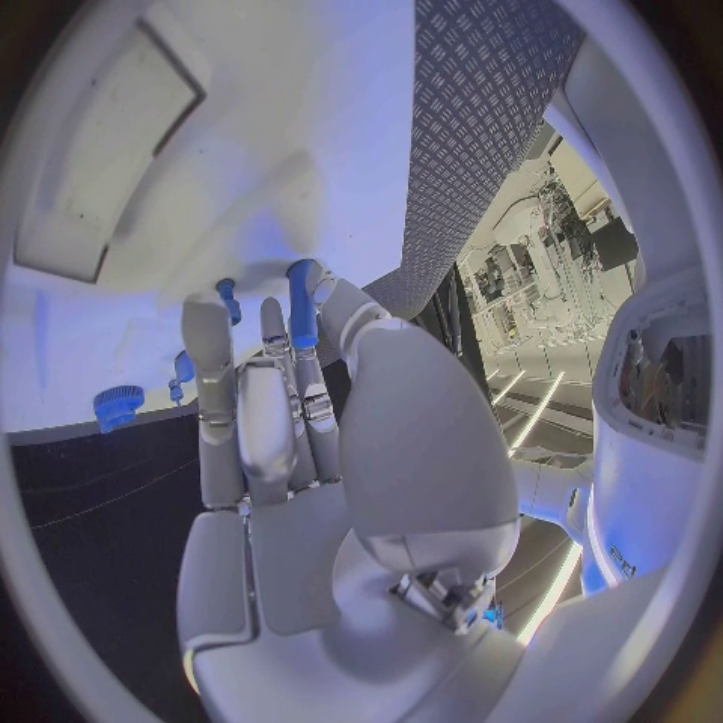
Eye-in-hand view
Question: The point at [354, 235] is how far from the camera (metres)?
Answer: 0.132 metres

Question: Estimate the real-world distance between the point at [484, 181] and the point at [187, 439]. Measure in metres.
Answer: 1.046 metres

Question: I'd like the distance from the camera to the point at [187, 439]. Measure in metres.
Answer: 0.663 metres

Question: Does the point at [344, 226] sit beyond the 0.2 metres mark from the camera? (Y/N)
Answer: N

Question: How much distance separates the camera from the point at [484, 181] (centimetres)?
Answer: 11.8 centimetres

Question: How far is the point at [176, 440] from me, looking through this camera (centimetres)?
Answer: 61.5 centimetres

